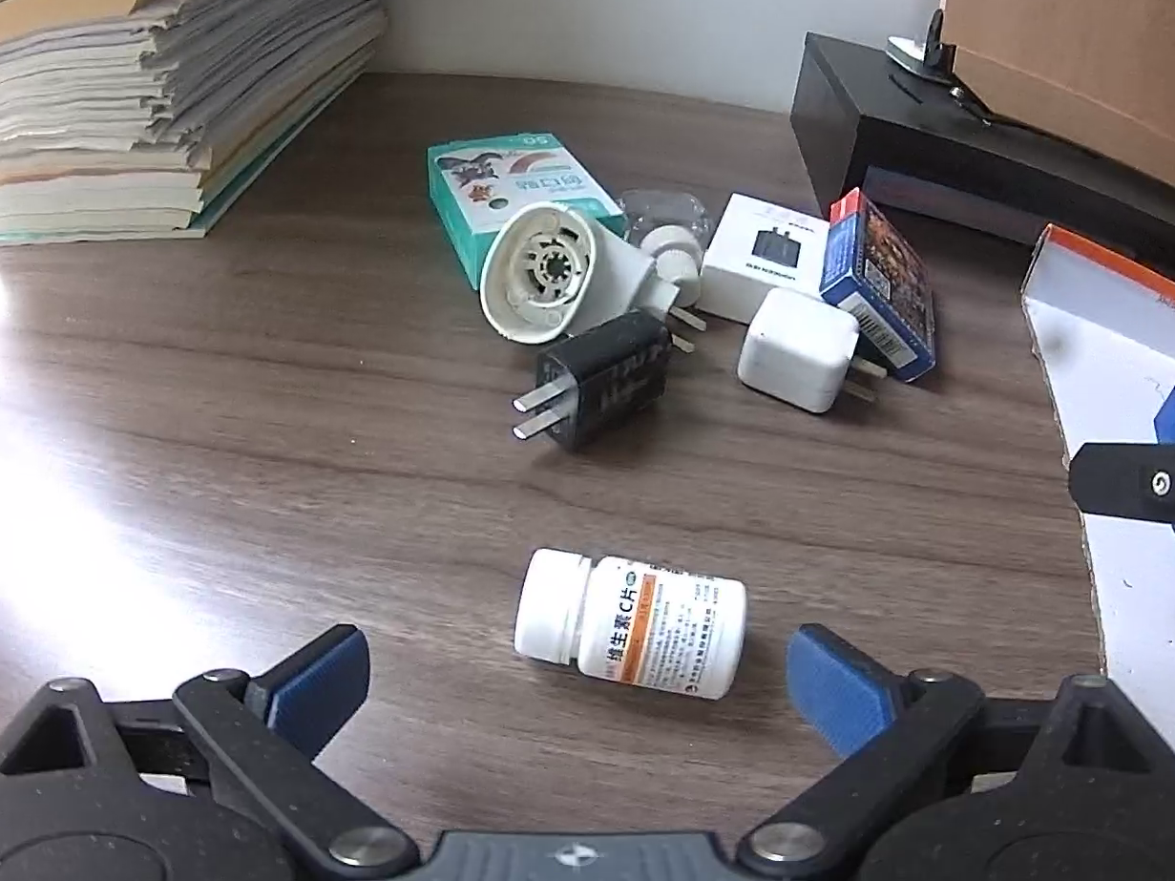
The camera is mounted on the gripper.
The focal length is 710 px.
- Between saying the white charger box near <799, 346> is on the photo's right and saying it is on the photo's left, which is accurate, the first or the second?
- The first
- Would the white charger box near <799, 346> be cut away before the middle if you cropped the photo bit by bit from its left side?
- No
